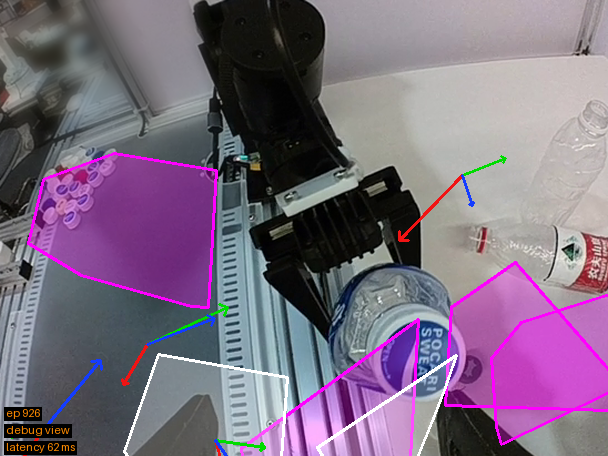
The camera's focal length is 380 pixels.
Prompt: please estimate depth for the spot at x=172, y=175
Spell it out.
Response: sixty-one centimetres

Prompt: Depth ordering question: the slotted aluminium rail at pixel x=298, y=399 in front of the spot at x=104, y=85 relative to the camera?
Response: yep

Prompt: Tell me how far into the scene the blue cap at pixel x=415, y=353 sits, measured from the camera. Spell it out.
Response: ten centimetres

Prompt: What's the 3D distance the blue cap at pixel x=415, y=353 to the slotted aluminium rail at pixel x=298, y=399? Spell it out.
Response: thirty-two centimetres

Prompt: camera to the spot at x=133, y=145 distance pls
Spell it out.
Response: sixty-nine centimetres

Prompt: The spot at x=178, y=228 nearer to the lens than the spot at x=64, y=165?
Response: yep

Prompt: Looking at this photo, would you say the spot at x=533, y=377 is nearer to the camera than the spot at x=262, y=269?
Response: yep

